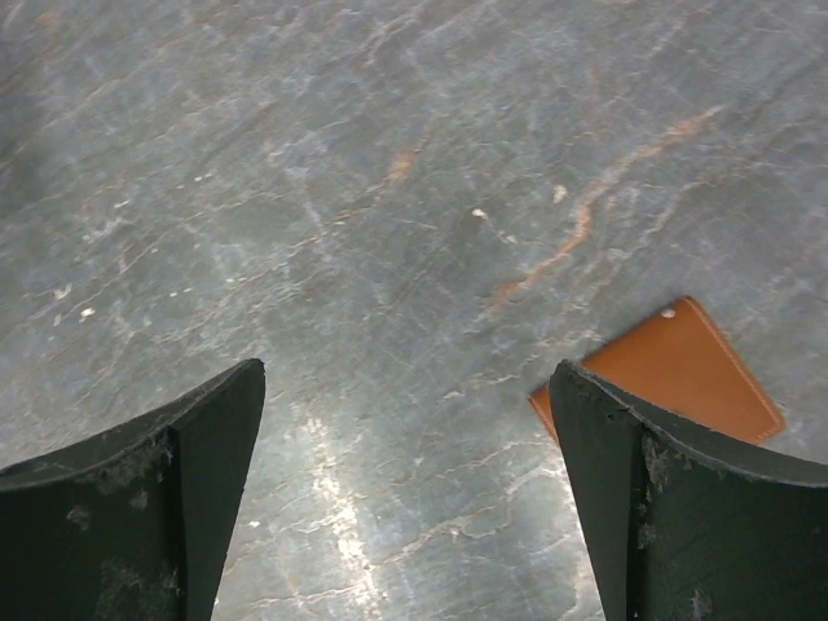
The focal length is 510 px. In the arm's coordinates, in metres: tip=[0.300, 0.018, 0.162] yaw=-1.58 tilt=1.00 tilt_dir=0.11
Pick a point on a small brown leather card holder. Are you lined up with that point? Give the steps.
Small brown leather card holder: at (674, 361)
Spot straight below the gripper: (451, 368)
Error right in the image ≈ 0.120 m
Error up in the image ≈ 0.003 m
Image right, in the arm's axes = (cos(yaw), sin(yaw)) = (cos(-1.58), sin(-1.58)) = (-0.009, -1.000)
Image up, in the arm's axes = (-sin(yaw), cos(yaw)) = (1.000, -0.009)
Move = error right * image right + error up * image up = 0.120 * (-0.009, -1.000) + 0.003 * (1.000, -0.009) = (0.002, -0.120) m
New position = tip + move = (0.300, 0.018) + (0.002, -0.120) = (0.302, -0.102) m
Distance to move = sqrt(0.002^2 + (-0.120)^2) = 0.120 m
Lined up (within 0.02 m)? 0.120 >= 0.02, so no
